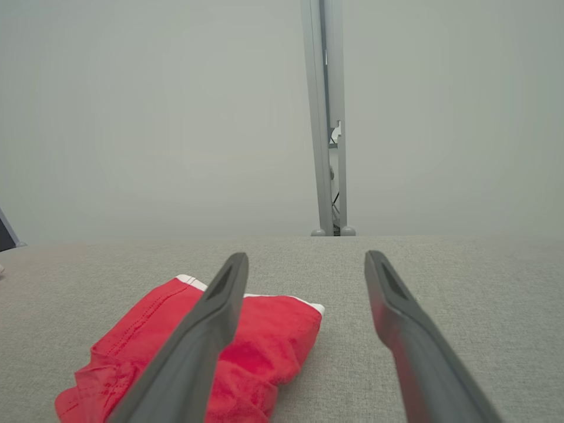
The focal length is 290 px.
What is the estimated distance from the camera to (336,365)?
215mm

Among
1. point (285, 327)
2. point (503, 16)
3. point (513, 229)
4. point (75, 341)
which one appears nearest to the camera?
point (285, 327)

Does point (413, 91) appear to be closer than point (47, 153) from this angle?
Yes

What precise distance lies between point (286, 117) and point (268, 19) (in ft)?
0.607

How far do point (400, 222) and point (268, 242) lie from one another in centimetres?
40.3

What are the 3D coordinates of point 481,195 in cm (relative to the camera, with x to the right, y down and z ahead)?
(45.4, -3.8, 62.9)

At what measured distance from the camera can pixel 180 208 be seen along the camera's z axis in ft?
2.616

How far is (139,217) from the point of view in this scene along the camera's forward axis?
2.732ft

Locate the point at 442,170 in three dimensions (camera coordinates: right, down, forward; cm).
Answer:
(35.8, -9.3, 63.1)

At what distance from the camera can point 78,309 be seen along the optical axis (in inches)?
13.00

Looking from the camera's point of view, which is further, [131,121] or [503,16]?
[131,121]

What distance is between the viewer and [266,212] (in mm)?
755

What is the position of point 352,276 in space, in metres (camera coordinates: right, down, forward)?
(0.081, 0.076, 0.326)

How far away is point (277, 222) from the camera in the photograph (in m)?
0.760

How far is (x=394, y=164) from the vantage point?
2.139ft

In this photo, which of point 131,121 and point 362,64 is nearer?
point 362,64

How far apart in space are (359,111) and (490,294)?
469mm

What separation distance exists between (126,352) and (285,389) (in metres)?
0.118

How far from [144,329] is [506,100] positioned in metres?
0.715

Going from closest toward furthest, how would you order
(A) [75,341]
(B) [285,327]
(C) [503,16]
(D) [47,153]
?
(B) [285,327] → (A) [75,341] → (C) [503,16] → (D) [47,153]

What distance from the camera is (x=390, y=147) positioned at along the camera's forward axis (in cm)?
64.1

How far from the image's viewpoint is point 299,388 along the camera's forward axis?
0.202m

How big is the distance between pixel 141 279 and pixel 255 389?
0.270m
